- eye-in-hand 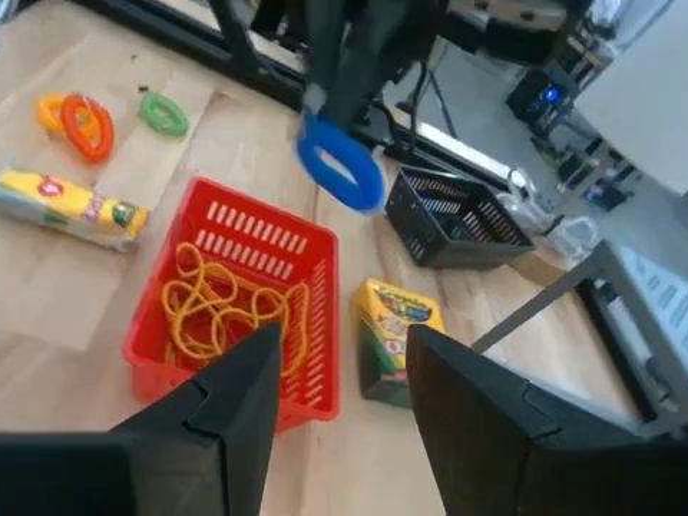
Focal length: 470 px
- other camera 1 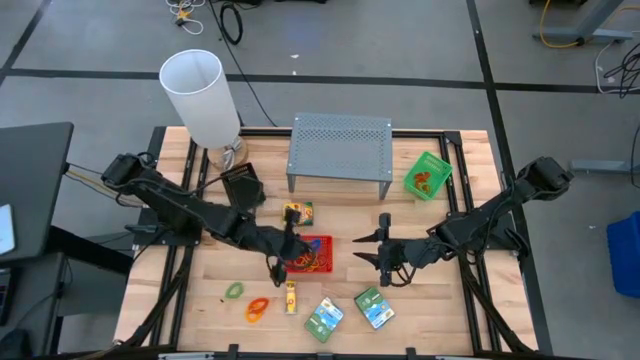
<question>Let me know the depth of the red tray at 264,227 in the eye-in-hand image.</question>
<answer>0.342 m</answer>
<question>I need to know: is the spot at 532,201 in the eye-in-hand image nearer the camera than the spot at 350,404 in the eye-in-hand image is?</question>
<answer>no</answer>
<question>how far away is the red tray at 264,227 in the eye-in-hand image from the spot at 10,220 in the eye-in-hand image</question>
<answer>0.166 m</answer>
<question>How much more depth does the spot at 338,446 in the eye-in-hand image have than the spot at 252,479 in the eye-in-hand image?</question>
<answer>0.226 m</answer>
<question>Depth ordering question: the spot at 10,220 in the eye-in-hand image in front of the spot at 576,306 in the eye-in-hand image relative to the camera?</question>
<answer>yes</answer>
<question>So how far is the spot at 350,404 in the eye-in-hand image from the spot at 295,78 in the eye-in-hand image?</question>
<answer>0.450 m</answer>
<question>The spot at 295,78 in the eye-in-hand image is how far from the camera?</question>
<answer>0.614 m</answer>
